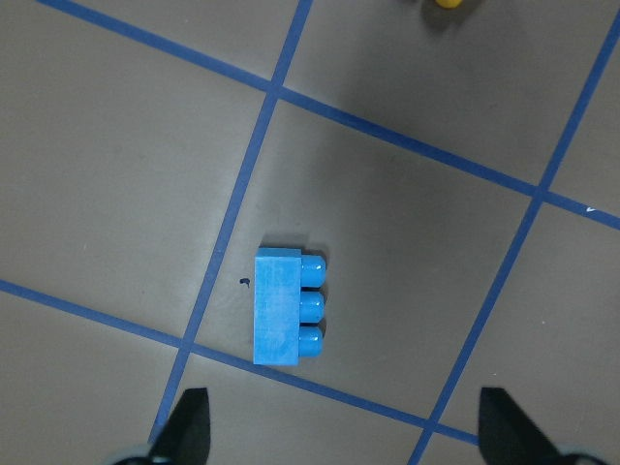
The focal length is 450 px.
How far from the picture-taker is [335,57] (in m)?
0.358

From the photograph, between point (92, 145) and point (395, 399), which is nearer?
point (92, 145)

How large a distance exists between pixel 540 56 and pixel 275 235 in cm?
26.1

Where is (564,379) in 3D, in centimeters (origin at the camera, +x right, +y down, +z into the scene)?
(23.6, 13.6, 42.1)

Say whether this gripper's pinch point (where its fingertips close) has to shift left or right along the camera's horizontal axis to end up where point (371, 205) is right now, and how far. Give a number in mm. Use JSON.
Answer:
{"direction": "right", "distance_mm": 38}

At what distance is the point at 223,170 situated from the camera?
375 mm

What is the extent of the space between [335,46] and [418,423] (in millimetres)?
346

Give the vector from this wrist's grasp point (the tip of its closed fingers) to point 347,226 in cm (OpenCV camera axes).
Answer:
(1.7, -6.5, 22.7)

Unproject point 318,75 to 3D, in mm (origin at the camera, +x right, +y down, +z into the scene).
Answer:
(5, -128, 360)

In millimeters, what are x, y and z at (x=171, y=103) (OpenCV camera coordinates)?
(-113, -106, 362)

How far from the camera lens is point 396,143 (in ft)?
1.223

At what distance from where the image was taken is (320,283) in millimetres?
369

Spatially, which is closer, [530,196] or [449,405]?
[530,196]

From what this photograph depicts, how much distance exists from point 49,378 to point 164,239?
0.170 m

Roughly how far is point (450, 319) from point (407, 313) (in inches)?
1.58

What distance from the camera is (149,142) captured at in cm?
36.8

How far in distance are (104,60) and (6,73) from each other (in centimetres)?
7.8

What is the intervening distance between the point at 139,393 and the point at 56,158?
219 mm

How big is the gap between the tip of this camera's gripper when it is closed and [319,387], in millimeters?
269

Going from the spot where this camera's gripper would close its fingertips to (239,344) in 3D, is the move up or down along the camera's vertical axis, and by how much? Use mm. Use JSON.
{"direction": "down", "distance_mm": 42}

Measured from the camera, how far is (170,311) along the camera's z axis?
0.397 meters

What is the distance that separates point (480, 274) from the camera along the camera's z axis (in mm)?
398

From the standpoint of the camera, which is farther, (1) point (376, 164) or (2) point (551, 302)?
(2) point (551, 302)

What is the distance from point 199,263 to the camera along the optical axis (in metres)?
0.390

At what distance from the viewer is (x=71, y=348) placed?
0.401 m
